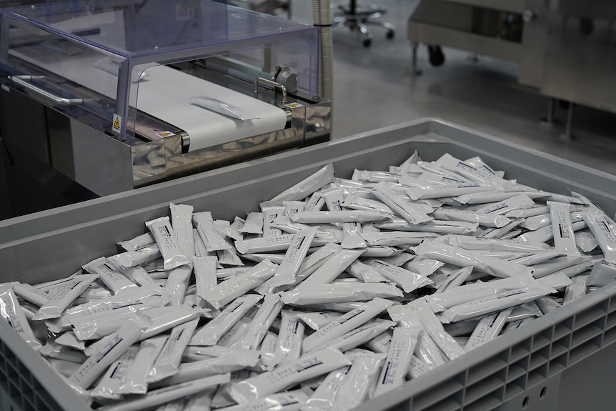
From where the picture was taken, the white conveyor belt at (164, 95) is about 2.85 m away.
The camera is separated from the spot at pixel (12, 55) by 3.06 m.
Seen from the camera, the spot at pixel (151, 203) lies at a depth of 2.54 m.
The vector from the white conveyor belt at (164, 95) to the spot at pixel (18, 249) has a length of 0.69 m.
